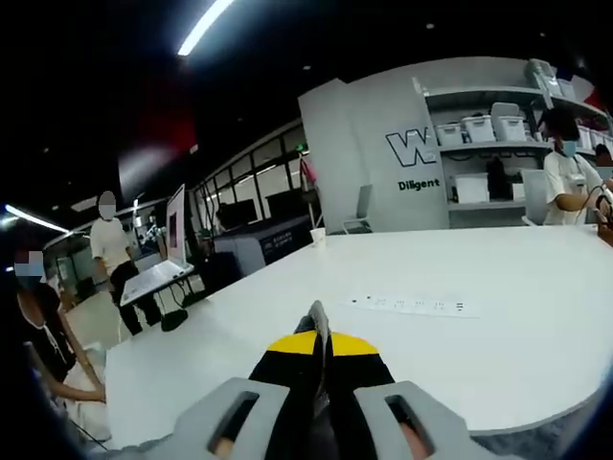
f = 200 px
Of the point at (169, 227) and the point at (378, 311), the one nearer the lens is the point at (378, 311).
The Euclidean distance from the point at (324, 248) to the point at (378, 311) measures 56 centimeters.
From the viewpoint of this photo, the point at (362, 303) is 41 centimeters away.
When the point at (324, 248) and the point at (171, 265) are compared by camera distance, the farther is the point at (324, 248).
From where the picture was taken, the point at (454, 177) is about 169 centimeters away.
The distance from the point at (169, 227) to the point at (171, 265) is 18 centimeters.
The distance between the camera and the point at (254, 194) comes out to 458 centimeters.
